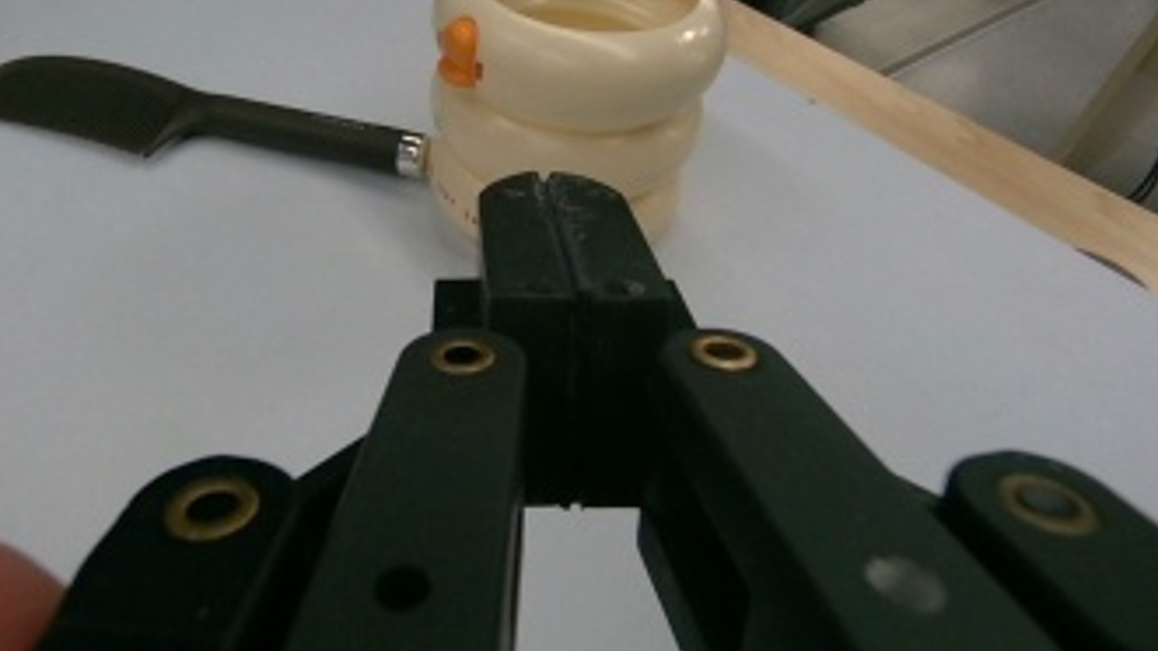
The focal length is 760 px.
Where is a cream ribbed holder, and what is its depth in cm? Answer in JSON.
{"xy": [558, 106], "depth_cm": 24.1}
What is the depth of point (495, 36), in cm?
23.4
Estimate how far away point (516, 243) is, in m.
0.096
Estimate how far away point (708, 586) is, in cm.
7.1
